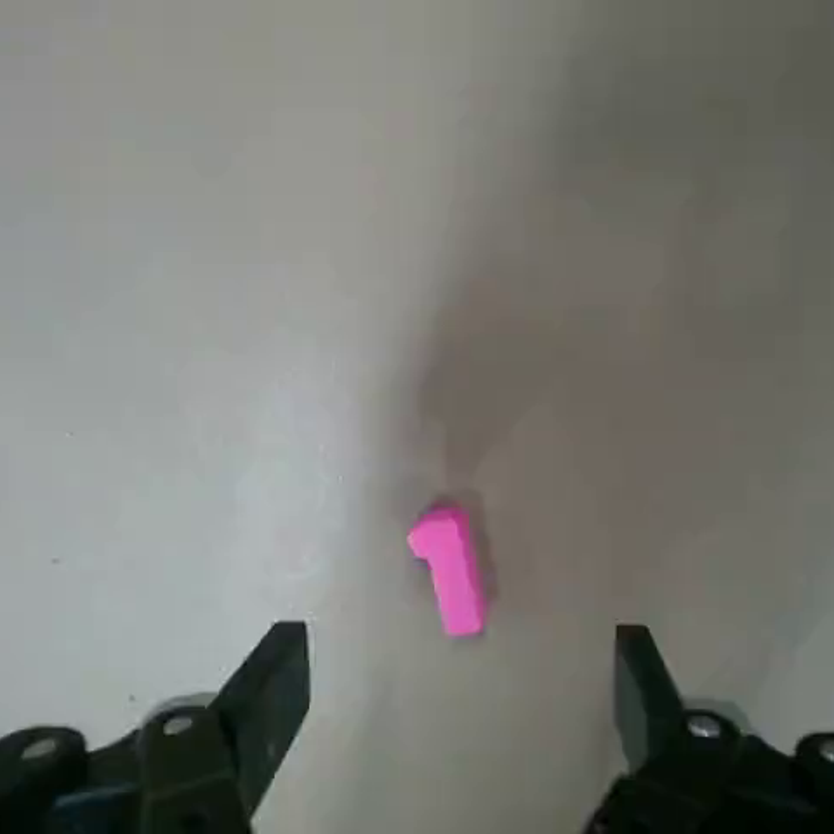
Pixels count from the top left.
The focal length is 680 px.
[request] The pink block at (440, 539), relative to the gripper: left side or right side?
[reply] left
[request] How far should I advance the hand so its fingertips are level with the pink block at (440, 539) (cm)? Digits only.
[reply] 4.5
